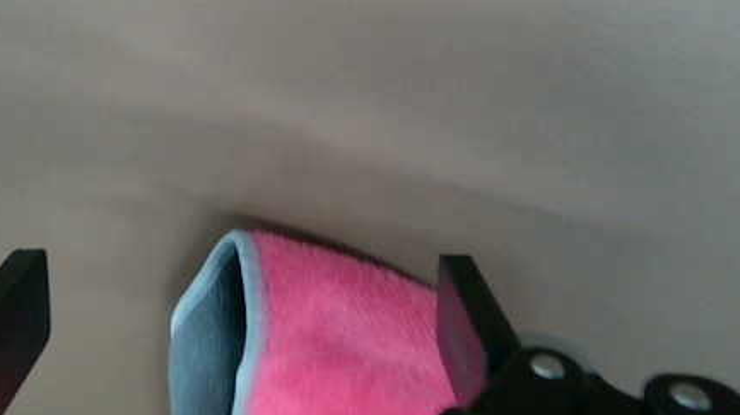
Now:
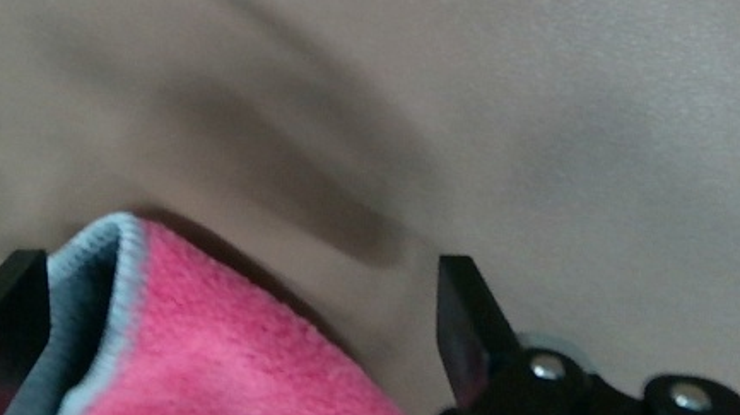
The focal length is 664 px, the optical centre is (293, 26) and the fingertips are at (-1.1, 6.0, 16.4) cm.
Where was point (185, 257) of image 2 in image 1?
[285, 247]
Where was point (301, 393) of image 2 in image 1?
[396, 318]
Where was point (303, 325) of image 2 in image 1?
[382, 271]
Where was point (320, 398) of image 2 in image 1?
[411, 318]
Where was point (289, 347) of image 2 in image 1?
[377, 288]
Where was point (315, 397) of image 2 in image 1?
[407, 318]
